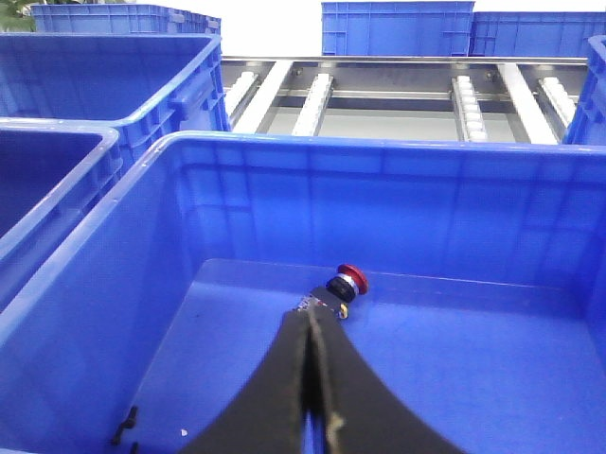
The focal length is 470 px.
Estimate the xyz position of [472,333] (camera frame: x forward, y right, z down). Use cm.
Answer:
(44.6, 16.4, 11.1)

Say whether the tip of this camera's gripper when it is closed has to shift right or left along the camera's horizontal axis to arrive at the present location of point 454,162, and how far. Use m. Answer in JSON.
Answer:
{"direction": "right", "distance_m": 0.135}

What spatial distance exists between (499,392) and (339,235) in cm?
20.3

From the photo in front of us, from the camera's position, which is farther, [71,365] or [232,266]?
[232,266]

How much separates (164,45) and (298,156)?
43.1 centimetres

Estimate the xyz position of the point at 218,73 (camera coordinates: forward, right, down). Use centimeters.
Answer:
(71.7, -12.5, -21.9)

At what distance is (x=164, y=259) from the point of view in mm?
448

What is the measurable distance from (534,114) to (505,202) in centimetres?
45.6

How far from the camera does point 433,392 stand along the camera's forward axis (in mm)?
397

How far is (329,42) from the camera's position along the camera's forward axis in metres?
1.407

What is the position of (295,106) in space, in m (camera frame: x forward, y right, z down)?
(1.093, -0.010, -0.257)

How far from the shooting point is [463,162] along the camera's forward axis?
41.5 cm

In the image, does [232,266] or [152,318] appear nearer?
[152,318]

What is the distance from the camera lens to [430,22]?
1335 mm

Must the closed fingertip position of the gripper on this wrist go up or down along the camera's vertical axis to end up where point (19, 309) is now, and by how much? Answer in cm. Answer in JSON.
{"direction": "down", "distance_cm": 2.4}

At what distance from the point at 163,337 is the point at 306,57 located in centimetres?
82.7

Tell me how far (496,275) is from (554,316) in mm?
63

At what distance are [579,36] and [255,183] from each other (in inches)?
62.50

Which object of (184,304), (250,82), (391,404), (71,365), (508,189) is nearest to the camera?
(391,404)

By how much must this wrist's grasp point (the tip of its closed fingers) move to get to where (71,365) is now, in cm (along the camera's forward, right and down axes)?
(20.2, -15.8, 6.9)

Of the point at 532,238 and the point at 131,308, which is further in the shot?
the point at 532,238

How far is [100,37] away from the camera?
0.759 meters

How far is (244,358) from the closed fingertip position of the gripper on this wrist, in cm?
33.7

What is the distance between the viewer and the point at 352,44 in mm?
1398

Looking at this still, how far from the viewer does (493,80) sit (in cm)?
102.5

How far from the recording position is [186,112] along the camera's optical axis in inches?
23.15

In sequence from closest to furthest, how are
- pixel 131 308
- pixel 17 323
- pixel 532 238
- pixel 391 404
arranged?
pixel 391 404, pixel 17 323, pixel 131 308, pixel 532 238
